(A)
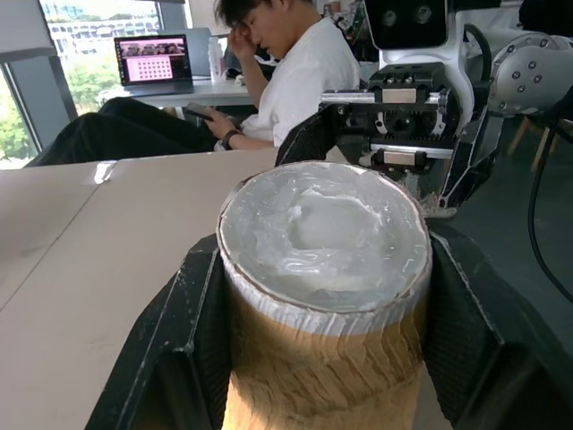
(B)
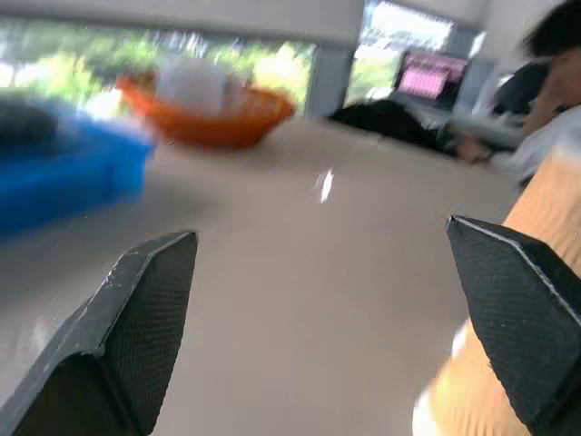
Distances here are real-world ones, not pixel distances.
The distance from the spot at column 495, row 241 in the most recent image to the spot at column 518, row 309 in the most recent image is 15 mm.
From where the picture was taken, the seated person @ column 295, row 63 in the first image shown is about 900 mm away.
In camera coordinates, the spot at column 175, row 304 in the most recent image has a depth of 83 mm.
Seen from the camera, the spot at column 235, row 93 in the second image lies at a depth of 583 mm.
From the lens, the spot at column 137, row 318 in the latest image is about 66 mm away.
